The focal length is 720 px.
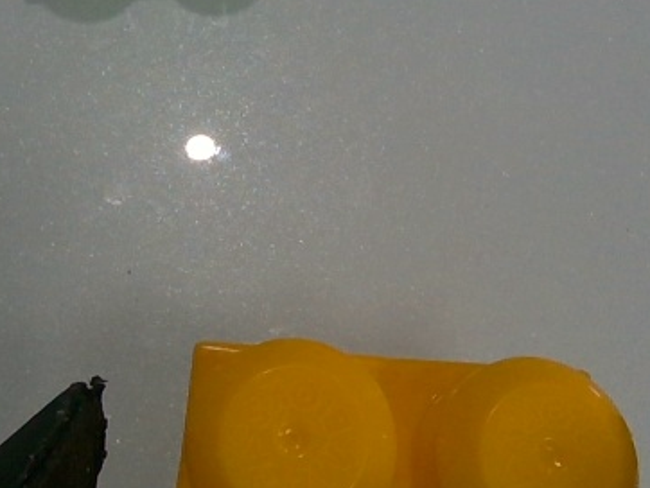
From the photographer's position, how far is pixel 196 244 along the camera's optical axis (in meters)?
0.164

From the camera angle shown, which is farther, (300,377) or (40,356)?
(40,356)

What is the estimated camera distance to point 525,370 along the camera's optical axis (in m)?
0.094

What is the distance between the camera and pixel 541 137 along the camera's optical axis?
184mm

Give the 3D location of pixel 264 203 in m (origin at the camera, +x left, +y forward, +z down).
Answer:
(0.014, 0.169, -0.010)

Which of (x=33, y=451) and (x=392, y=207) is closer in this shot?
(x=33, y=451)

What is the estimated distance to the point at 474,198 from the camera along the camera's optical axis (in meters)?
0.175

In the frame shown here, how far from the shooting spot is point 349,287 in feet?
0.537

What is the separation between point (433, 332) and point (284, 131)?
60 mm

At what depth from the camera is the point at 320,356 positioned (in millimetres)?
91

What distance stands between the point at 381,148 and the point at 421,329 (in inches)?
1.82

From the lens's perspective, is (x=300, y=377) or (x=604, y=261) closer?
(x=300, y=377)

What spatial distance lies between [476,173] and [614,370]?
0.056m

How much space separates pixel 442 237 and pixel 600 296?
0.039 metres

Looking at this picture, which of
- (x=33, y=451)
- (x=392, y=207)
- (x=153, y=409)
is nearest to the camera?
(x=33, y=451)

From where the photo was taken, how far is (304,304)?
0.161 meters

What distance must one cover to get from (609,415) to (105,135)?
0.129m

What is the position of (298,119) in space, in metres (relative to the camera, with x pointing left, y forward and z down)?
(0.007, 0.178, -0.031)

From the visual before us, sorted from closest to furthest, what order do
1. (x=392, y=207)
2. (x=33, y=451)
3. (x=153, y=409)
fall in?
(x=33, y=451) → (x=153, y=409) → (x=392, y=207)

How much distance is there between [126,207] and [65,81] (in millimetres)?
38

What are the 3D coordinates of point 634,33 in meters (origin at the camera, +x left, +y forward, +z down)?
(-0.087, 0.199, -0.059)

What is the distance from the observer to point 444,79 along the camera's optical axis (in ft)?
0.613

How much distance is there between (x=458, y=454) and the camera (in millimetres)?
91
